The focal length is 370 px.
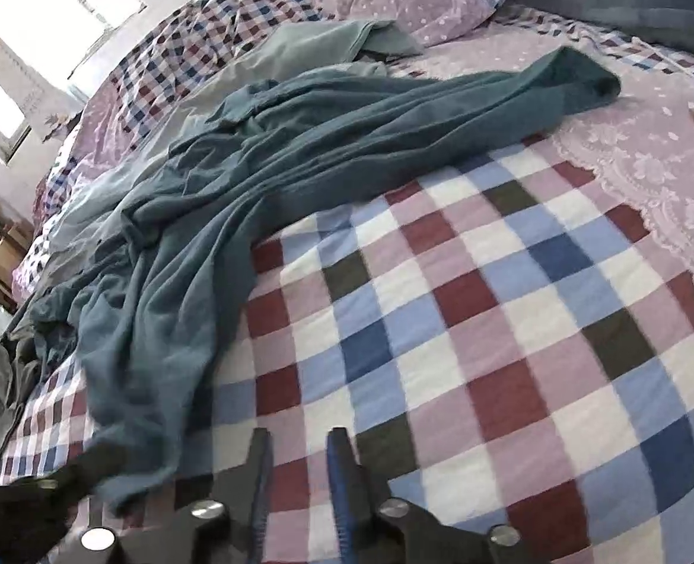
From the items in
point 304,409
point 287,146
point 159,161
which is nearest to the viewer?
point 304,409

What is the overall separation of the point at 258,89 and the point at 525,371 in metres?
0.54

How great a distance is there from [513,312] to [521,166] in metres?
0.10

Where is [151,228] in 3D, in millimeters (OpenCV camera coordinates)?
(-204, -64, 348)

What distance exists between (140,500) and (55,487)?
0.199ft

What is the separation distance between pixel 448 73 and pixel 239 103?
28.9cm

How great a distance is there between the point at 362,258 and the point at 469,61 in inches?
14.30

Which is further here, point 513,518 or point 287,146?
point 287,146

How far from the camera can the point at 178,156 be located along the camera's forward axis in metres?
0.47

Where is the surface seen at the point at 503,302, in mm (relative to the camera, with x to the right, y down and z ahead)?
(64, 6, 140)

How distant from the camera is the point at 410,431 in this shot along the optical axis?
12.3 cm

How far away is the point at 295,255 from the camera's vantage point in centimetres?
22.6

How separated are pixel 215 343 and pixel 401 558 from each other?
0.522ft

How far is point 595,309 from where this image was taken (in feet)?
0.39

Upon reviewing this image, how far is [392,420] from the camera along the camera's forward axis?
130mm

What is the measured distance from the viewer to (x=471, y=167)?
0.21 m

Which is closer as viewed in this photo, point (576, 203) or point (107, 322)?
point (576, 203)

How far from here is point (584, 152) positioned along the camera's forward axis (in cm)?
17.6

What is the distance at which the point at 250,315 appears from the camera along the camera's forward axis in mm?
206

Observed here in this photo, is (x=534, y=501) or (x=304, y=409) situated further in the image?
(x=304, y=409)

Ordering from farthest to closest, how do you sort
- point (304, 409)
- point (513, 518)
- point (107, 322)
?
1. point (107, 322)
2. point (304, 409)
3. point (513, 518)

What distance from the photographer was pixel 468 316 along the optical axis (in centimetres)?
14.3

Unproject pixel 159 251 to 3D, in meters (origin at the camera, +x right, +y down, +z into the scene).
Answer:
(-0.175, -0.035, 0.314)
